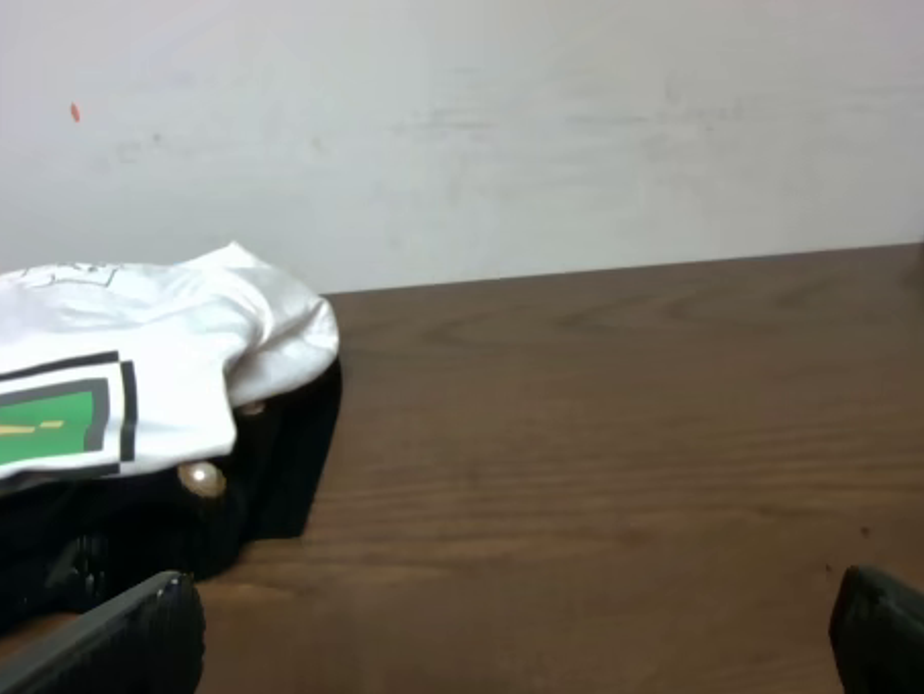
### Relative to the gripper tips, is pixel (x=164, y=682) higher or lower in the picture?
lower

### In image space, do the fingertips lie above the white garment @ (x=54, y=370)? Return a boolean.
false

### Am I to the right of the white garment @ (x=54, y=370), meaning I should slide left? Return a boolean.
true

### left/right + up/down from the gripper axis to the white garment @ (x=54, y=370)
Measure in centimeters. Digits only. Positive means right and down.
[-21.8, 6.9]

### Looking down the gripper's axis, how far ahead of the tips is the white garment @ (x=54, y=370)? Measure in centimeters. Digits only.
21.4

